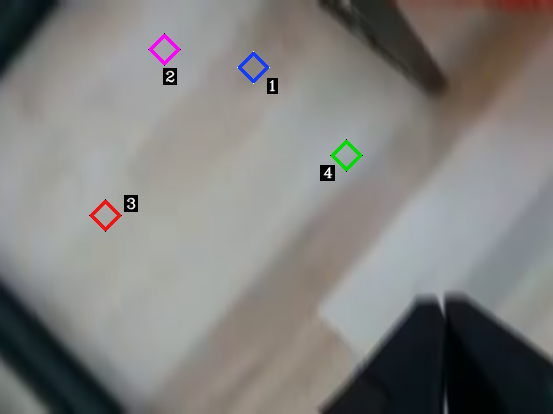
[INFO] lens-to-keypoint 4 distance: 29.6 cm
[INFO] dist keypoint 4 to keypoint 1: 7.0 cm
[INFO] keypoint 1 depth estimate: 31.8 cm
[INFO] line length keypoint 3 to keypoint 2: 9.6 cm
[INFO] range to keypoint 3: 33.9 cm
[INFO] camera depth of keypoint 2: 33.6 cm
